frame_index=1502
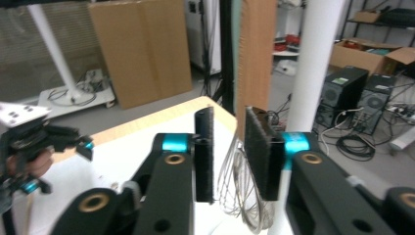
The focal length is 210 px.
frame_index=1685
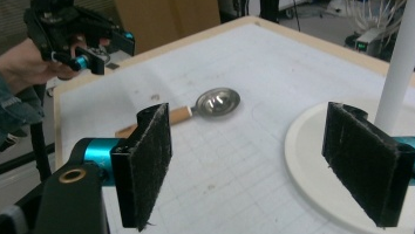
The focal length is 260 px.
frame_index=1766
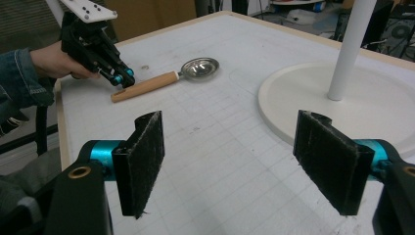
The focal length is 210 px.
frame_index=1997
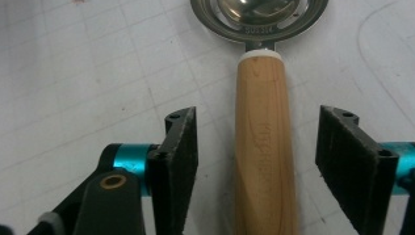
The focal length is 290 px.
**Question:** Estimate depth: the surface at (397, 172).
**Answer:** 0.07 m

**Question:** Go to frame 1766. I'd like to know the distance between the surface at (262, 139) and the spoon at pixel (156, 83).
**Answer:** 0.21 m

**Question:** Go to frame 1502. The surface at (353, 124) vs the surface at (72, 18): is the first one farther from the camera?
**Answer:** No

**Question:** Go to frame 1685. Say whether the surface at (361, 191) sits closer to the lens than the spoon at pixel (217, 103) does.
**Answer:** Yes

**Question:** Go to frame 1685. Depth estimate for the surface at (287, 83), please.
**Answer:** 0.44 m

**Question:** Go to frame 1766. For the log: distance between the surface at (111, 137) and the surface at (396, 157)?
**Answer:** 0.31 m

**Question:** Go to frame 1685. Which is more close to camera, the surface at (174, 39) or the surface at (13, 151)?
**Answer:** The surface at (13, 151)

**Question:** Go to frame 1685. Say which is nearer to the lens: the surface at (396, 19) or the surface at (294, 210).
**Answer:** The surface at (294, 210)

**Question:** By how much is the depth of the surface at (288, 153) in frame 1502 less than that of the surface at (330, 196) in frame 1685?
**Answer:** 0.17 m

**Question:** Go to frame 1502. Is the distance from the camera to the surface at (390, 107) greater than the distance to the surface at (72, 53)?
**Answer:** No

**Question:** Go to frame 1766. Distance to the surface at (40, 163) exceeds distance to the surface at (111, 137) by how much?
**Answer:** 0.07 m

